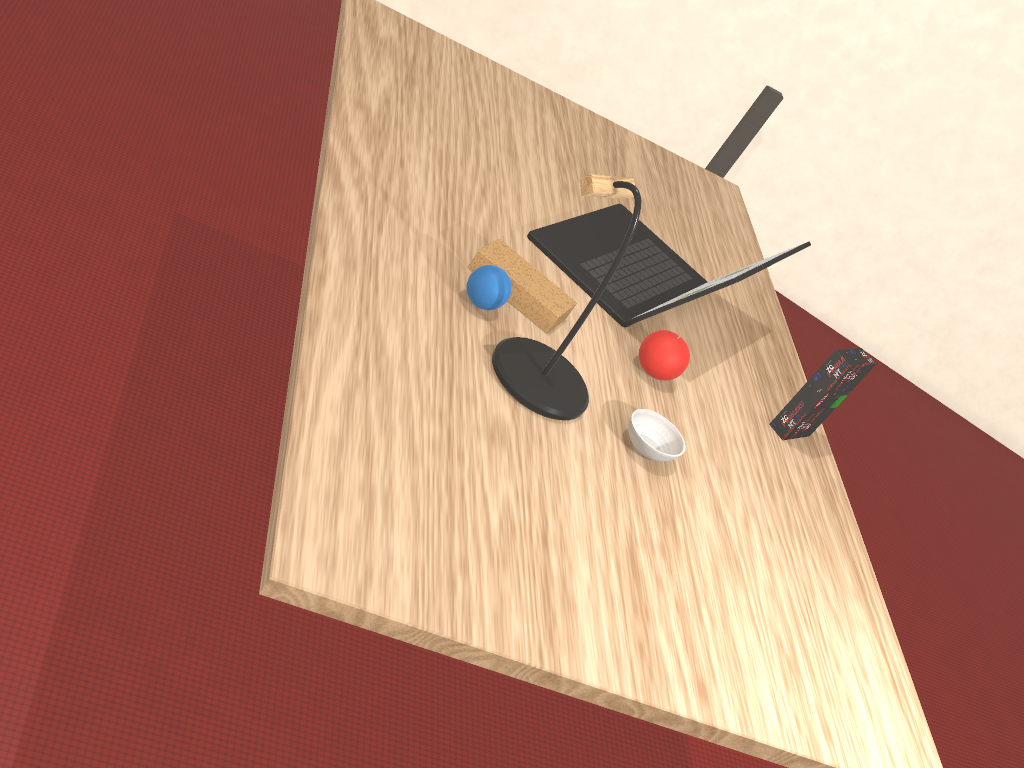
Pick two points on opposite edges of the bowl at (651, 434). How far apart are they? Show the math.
Actual size ~ 8.8 cm
Edges: (632, 414), (675, 458)
Size in pixels = sqrt((675 - 632)**2 + (458 - 414)**2) = 62 px
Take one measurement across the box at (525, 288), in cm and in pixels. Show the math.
Actual size ~ 16.7 cm
Edges: (480, 250), (563, 319)
Size in pixels = sqrt((563 - 480)**2 + (319 - 250)**2) = 108 px
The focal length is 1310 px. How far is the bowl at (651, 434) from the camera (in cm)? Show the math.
Depth = focal length * actual size / size in pixels = 1310 * 8.8 / 62 = 185.9 cm
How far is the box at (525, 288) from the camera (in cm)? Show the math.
Depth = focal length * actual size / size in pixels = 1310 * 16.7 / 108 = 202.6 cm
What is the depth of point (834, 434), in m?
4.193
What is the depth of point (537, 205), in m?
2.283
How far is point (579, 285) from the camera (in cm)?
214.4
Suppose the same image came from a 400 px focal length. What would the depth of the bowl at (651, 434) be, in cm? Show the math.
Depth = focal length * actual size / size in pixels = 400 * 8.8 / 62 = 56.8 cm
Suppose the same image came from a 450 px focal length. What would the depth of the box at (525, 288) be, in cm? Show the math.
Depth = focal length * actual size / size in pixels = 450 * 16.7 / 108 = 69.6 cm
